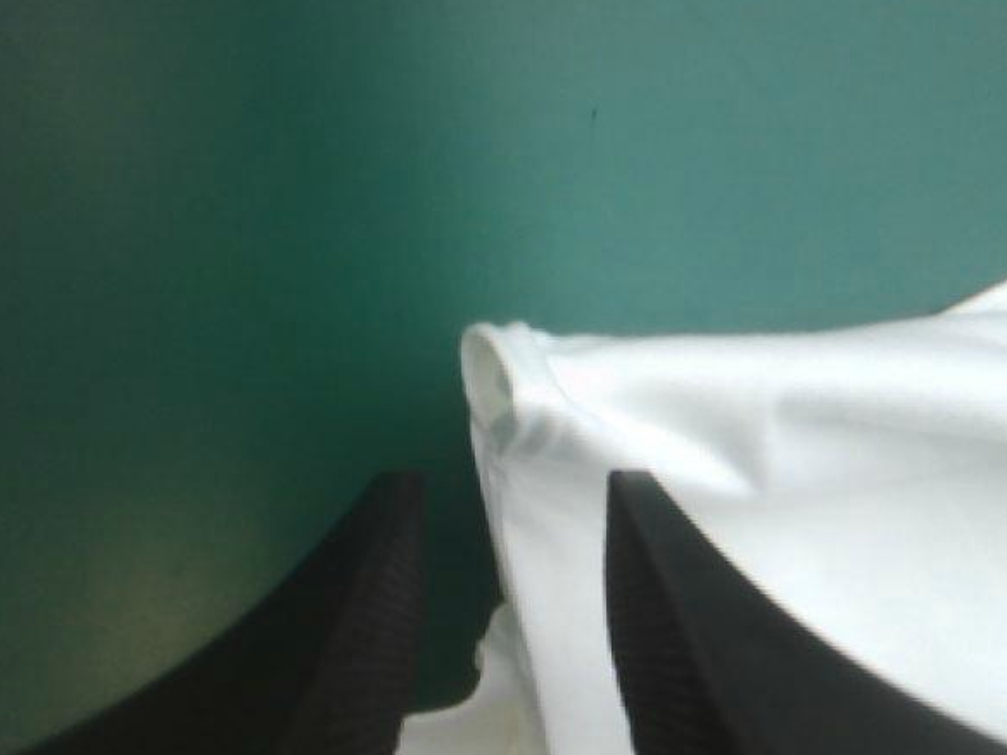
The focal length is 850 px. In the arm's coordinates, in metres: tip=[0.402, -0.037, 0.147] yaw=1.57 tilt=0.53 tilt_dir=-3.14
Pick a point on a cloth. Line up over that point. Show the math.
Cloth: at (876, 470)
Where the gripper would land: (520, 499)
Offset right in the image ≈ 0.081 m
Offset up in the image ≈ 0.004 m
Image right, in the arm's axes = (cos(yaw), sin(yaw)) = (cos(1.57), sin(1.57)) = (0.001, 1.000)
Image up, in the arm's axes = (-sin(yaw), cos(yaw)) = (-1.000, 0.001)
Move = offset right × image right + offset up × image up = 0.081 × (0.001, 1.000) + 0.004 × (-1.000, 0.001) = (-0.004, 0.081) m
New position = tip + move = (0.402, -0.037) + (-0.004, 0.081) = (0.398, 0.044) m
Length of the move = √((-0.004)² + 0.081²) = 0.081 m
Lined up to begin with (within 0.02 m)? 0.081 ≥ 0.02, so no
